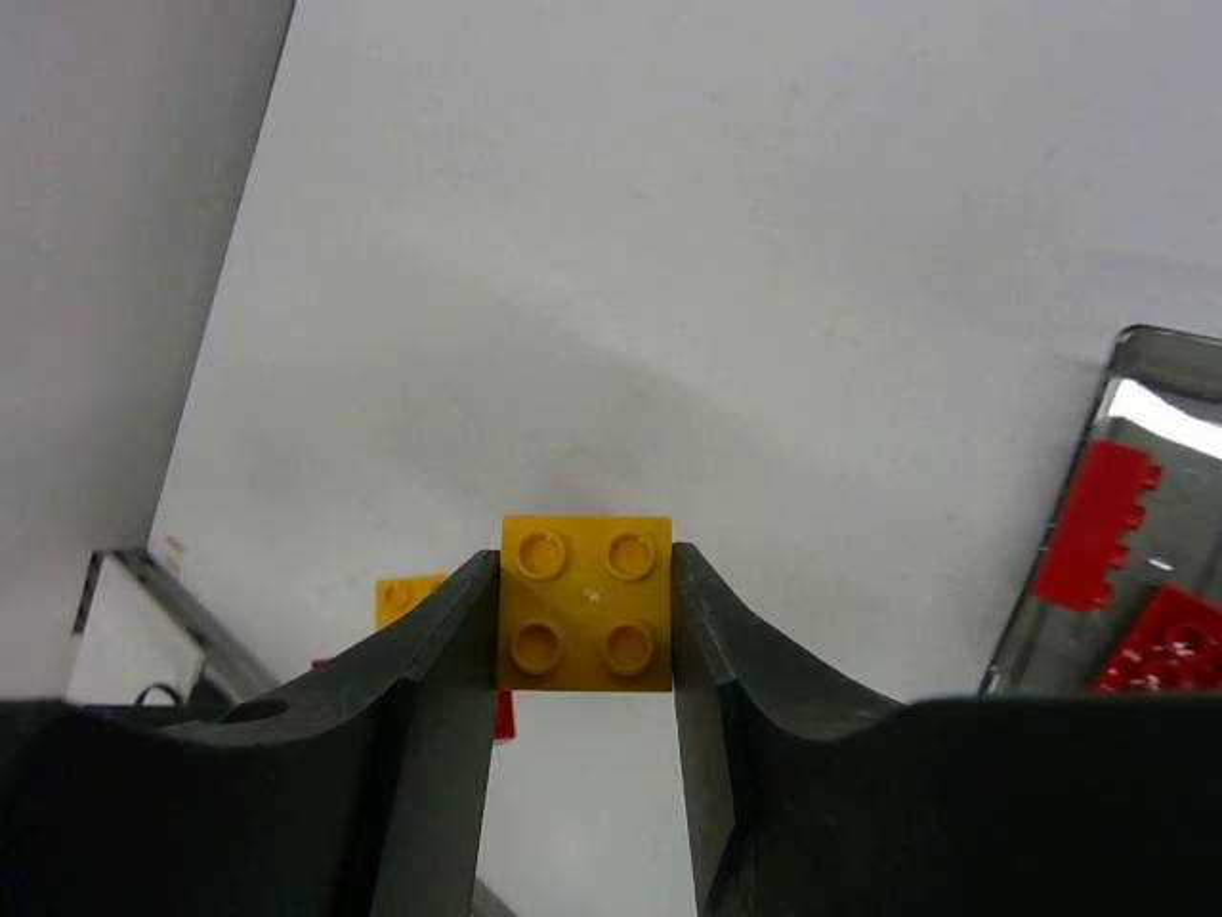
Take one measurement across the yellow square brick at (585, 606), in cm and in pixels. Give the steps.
Physical size ≈ 3.0 cm
Opposite edges: (585, 518), (585, 688)
Size in pixels = 688 − 518 = 170 px
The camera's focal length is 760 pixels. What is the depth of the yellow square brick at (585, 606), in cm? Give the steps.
Depth = focal length × physical size ÷ size in pixels = 760 × 3.0 ÷ 170 = 13.4 cm
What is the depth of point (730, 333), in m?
0.393
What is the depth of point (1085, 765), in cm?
3.2
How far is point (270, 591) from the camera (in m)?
0.602
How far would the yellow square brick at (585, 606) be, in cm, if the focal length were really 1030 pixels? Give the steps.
Depth = focal length × physical size ÷ size in pixels = 1030 × 3.0 ÷ 170 = 18.2 cm
